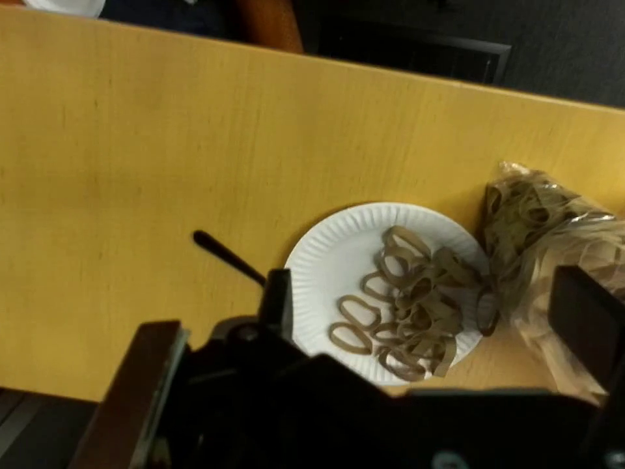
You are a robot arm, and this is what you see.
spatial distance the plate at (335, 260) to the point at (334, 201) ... 0.066 meters.
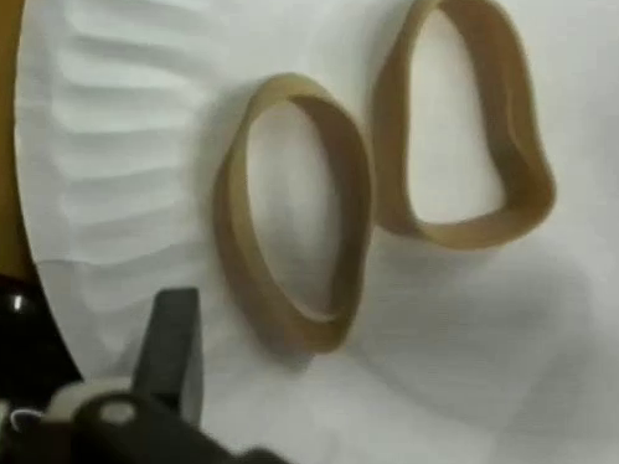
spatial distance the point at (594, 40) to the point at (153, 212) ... 0.092 meters.
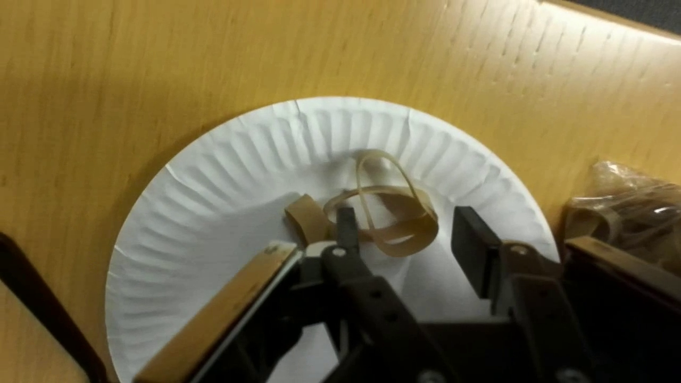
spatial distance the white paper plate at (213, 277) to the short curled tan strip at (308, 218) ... 0.062 meters.
